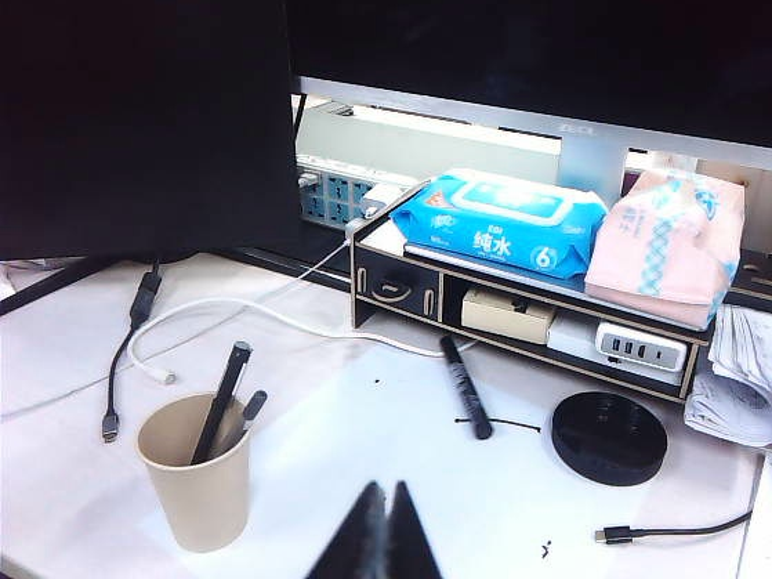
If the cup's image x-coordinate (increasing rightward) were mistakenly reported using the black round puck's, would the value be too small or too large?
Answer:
too large
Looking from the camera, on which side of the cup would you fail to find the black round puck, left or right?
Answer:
left
